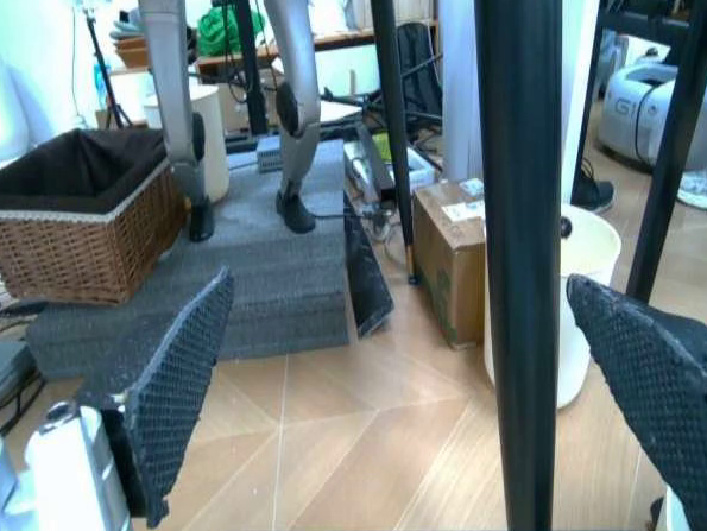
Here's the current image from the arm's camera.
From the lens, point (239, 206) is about 53.1in away.
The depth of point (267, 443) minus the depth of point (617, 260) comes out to -13.1in.
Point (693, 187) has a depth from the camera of 50.4in.
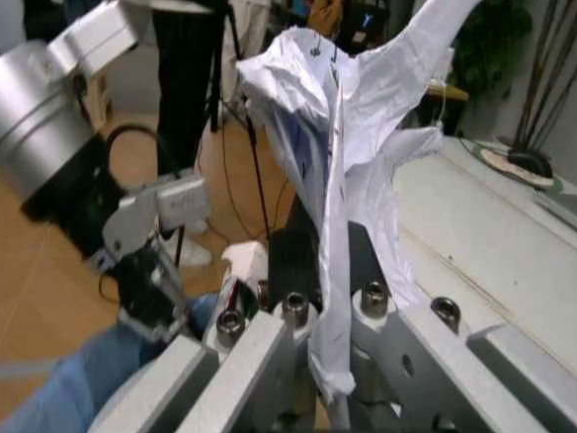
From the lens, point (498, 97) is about 109.0in away.
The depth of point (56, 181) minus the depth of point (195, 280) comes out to -52.3in.
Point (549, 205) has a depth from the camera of 27.2in.
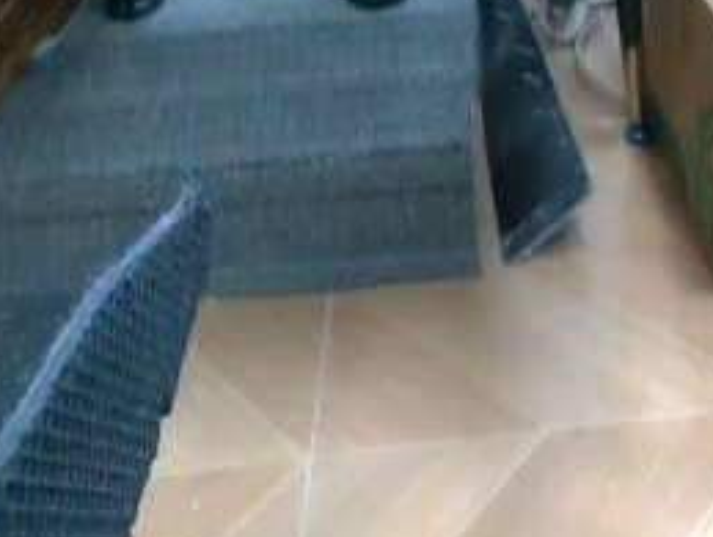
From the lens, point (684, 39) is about 34.3in away.
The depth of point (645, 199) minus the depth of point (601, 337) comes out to 5.1in.
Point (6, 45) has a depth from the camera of 42.6in.
